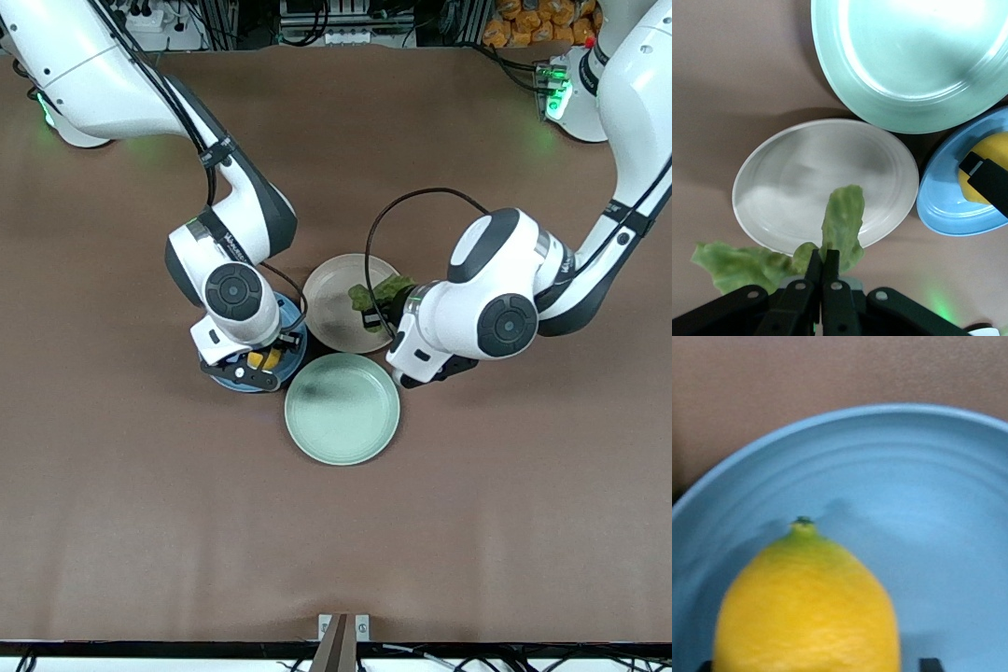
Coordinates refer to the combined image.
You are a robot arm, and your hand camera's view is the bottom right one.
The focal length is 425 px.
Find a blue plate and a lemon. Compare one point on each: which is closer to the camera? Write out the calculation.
Blue plate: at (991, 549), depth ≈ 16.2 cm
Lemon: at (806, 648), depth ≈ 11.3 cm
Depths: 11.3 < 16.2
Closer to the camera: lemon
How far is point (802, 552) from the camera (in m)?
0.128
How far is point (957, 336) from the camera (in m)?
0.150
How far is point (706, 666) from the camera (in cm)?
14.6
